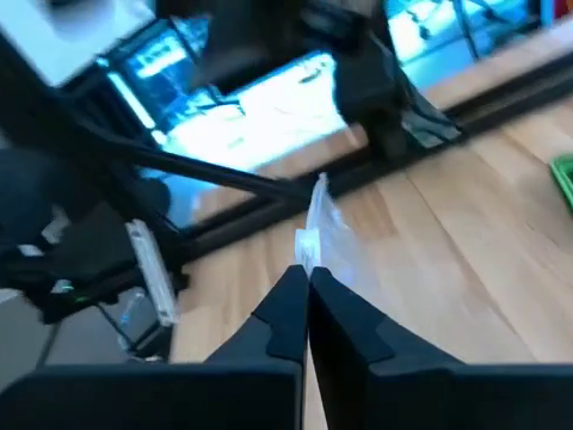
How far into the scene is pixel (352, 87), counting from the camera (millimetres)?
463mm

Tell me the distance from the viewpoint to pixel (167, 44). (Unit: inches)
107.8in

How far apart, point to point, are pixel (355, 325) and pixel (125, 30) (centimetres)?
293.3cm

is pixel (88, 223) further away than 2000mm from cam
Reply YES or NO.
NO

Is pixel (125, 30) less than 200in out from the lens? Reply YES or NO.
YES

